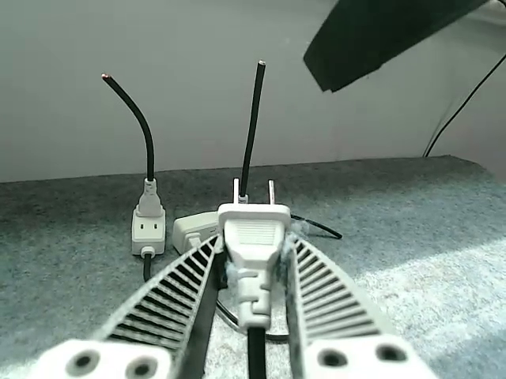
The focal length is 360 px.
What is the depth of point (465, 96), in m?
0.64
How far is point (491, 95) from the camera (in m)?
0.67
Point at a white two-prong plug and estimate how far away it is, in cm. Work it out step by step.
Pixel: (148, 217)
Opposite edges: (147, 253), (150, 182)
Apparent span = sqrt((150 - 147)^2 + (253 - 182)^2) = 71 px
Physical span: about 6.2 cm
Depth = focal length * physical span / apparent span = 360 * 6.2 / 71 = 31.4 cm
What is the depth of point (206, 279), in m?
0.10
